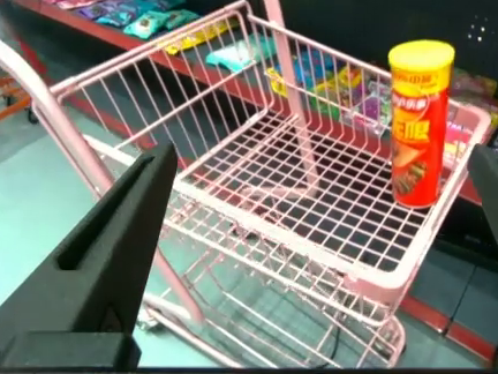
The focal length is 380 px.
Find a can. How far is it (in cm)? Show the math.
Position in the image: (419, 126)
Endpoints: (392, 120), (445, 126)
Span in pixels = √((445 - 392)² + (126 - 120)²) = 53 px
Actual span ≈ 6.0 cm
Depth = focal length · actual span / span in pixels = 380 · 6.0 / 53 = 43.0 cm
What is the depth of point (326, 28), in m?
1.03
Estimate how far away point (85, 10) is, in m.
1.27
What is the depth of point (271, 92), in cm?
90.9
